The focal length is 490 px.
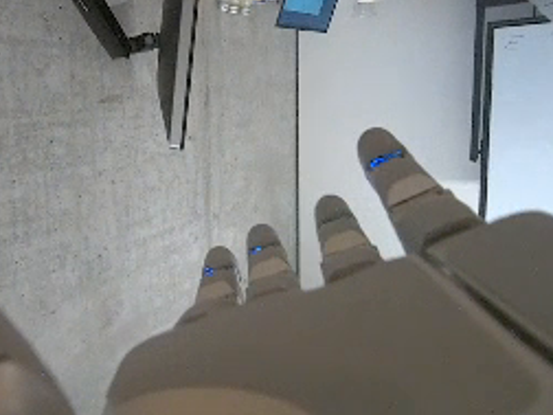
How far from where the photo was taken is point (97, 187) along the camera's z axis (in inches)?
51.28

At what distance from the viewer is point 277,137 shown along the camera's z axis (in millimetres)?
2335

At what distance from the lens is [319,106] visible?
7.957 feet

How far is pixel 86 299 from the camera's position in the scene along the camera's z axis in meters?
1.31

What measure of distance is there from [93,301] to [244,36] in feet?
3.83

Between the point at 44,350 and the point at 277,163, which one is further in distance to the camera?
the point at 277,163

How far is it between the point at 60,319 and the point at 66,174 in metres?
0.36

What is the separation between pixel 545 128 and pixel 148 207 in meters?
1.29

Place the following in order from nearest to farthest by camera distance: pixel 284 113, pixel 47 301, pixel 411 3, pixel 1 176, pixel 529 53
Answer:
pixel 1 176 → pixel 47 301 → pixel 529 53 → pixel 411 3 → pixel 284 113

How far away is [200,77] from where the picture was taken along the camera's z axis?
67.55 inches

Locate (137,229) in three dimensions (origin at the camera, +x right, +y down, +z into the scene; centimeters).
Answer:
(-43.9, 6.5, 147.7)

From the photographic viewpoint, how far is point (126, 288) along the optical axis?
1.46 metres

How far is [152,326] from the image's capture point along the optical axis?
5.250 ft

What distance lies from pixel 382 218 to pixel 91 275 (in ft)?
4.78

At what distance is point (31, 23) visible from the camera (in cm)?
104.5

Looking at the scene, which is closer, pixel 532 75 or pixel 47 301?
pixel 47 301

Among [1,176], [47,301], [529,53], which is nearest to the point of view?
[1,176]

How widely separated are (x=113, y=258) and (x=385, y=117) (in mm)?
1398

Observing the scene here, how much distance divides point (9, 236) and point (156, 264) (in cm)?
59.5

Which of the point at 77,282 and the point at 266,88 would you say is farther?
the point at 266,88

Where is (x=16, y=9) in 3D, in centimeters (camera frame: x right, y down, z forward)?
(-59.9, -42.3, 100.0)

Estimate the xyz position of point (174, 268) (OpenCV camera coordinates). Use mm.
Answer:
(-363, 198, 1688)

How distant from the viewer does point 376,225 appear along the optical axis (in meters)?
2.41
